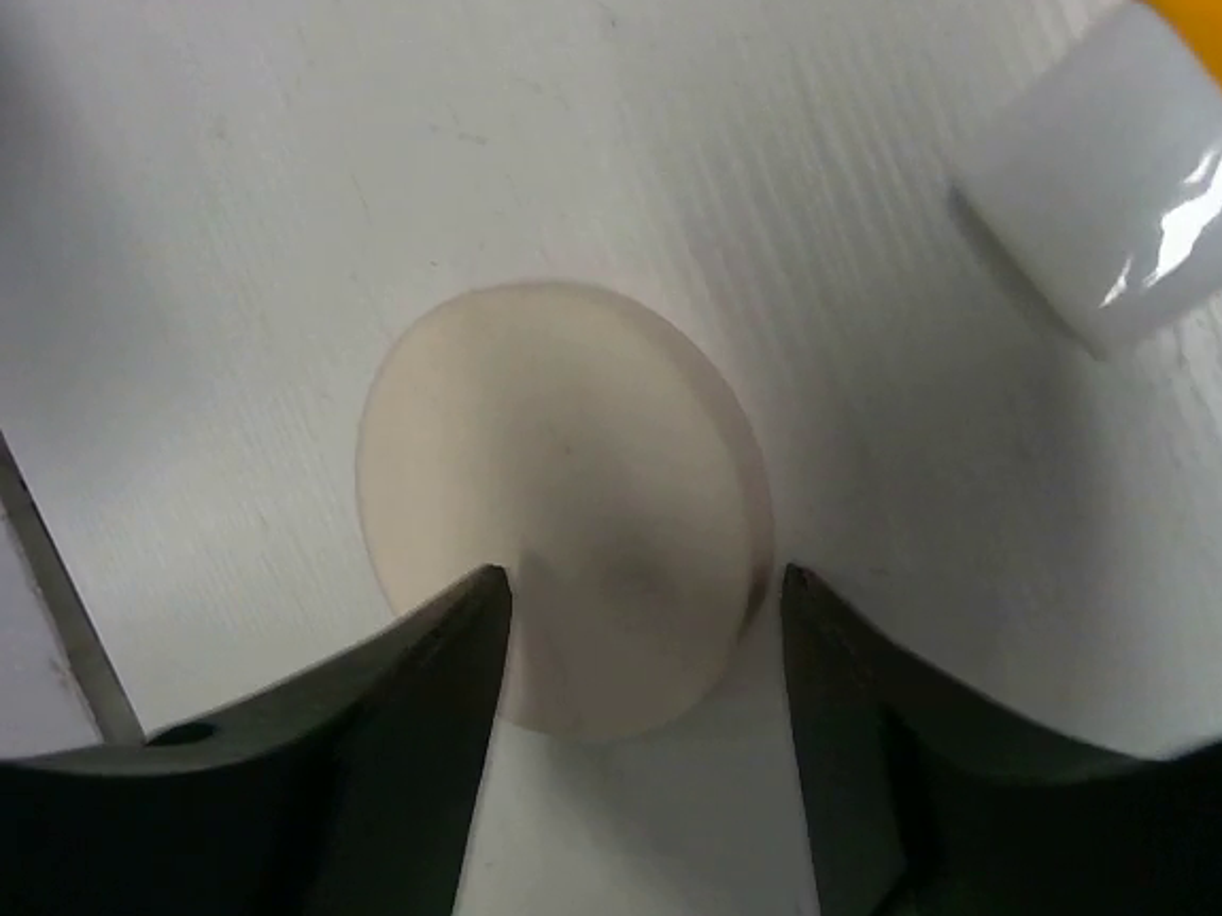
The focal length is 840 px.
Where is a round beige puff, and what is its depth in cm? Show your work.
Location: (542, 481)
Endpoints: (399, 338), (730, 656)
Apparent size = sqrt((730 - 399)^2 + (656 - 338)^2) = 459 px
Real size: about 8.5 cm
Depth = focal length * real size / apparent size = 840 * 8.5 / 459 = 15.6 cm
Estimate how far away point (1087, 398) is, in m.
0.119
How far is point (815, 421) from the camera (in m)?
0.137
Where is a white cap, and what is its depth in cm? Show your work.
Location: (1127, 205)
Endpoints: (1043, 81), (1214, 292)
Apparent size = sqrt((1214 - 1043)^2 + (292 - 81)^2) = 272 px
Real size: about 3.3 cm
Depth = focal length * real size / apparent size = 840 * 3.3 / 272 = 10.2 cm
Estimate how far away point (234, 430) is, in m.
0.198
